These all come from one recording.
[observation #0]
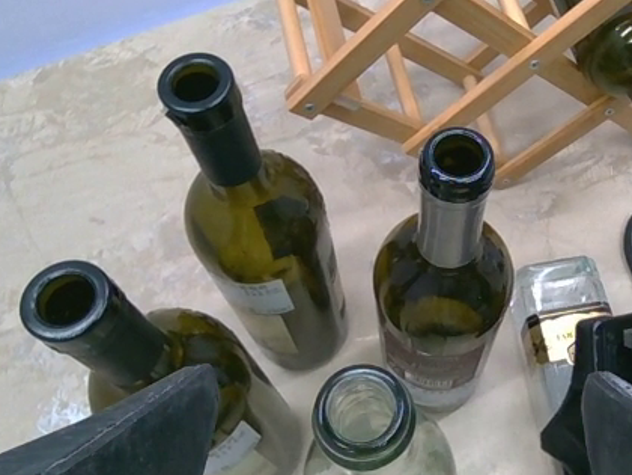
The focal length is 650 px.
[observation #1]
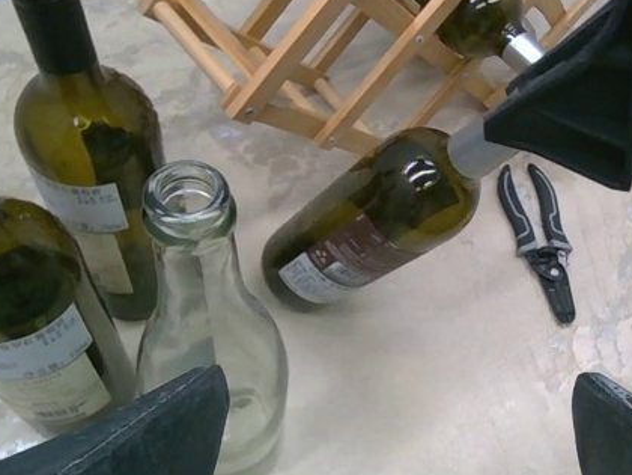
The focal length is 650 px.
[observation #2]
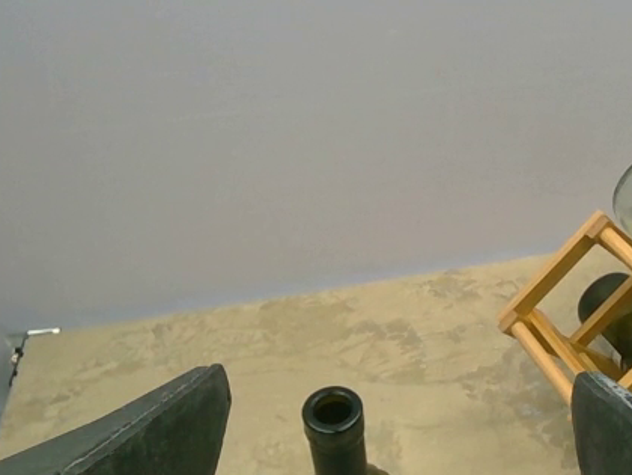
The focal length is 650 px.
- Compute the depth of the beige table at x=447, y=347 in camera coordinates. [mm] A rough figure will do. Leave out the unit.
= 719
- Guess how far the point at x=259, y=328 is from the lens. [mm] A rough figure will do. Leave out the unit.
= 787
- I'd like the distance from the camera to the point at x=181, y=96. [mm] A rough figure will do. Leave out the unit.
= 687
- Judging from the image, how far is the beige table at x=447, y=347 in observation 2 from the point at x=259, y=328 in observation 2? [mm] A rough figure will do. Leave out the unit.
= 224
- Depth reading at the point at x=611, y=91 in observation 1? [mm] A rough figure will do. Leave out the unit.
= 264
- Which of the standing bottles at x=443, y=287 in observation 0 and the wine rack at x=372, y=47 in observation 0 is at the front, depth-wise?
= standing bottles
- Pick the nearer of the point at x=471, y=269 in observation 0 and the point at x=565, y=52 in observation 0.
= point at x=471, y=269 in observation 0
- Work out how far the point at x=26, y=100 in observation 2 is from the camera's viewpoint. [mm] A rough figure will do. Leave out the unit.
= 681
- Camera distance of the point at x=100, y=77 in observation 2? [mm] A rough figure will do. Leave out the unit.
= 671
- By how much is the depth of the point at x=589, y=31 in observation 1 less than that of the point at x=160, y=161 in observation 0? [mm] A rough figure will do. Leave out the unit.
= 347
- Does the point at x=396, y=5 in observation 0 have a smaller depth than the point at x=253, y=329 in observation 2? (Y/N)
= Y
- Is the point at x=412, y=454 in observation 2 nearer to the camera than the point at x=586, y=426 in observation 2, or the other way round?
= point at x=586, y=426 in observation 2
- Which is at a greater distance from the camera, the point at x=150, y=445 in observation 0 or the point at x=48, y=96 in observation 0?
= point at x=48, y=96 in observation 0
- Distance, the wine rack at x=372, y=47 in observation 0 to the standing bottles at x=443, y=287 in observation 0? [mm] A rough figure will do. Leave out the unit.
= 159
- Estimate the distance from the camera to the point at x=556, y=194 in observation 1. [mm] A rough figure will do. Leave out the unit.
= 622
